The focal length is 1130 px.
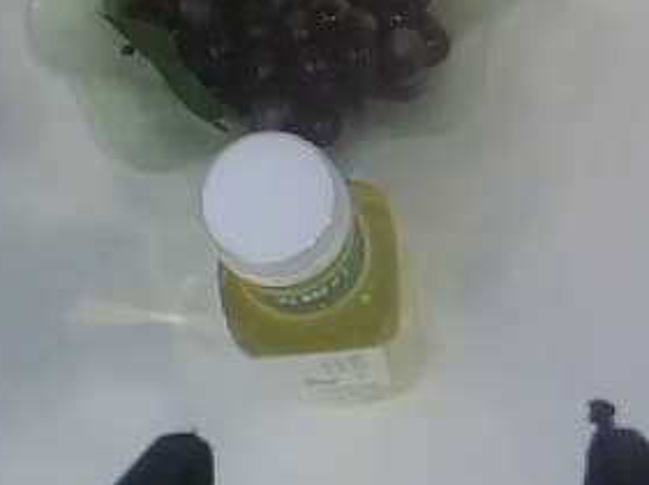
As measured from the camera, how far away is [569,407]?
1.571ft

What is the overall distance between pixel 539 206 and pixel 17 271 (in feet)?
0.791

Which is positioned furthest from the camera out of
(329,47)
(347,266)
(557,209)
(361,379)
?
(557,209)

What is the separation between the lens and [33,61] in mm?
563

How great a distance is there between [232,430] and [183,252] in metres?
0.085

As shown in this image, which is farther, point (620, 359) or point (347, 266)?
point (620, 359)

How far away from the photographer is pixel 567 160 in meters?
0.510

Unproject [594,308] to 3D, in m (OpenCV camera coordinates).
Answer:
(0.117, 0.029, 0.489)

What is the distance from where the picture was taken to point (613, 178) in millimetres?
505

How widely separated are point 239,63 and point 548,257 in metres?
0.159

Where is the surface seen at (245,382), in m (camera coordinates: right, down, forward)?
(-0.034, 0.061, 0.502)

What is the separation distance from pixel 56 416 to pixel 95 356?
1.21 inches

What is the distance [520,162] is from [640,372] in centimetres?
10.8

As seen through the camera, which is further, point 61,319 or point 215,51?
point 61,319

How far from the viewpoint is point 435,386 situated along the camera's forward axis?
1.607ft

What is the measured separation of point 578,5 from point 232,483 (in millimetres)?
271

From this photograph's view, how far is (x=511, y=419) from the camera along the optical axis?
1.578 ft

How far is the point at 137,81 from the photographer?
500 millimetres

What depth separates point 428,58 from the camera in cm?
48.4

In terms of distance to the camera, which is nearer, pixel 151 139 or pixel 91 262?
pixel 151 139

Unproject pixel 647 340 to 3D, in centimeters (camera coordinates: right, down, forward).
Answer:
(13.8, 4.2, 48.2)

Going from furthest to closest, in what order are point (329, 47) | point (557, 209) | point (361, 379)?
point (557, 209)
point (329, 47)
point (361, 379)

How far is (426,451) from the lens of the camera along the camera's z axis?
482 millimetres
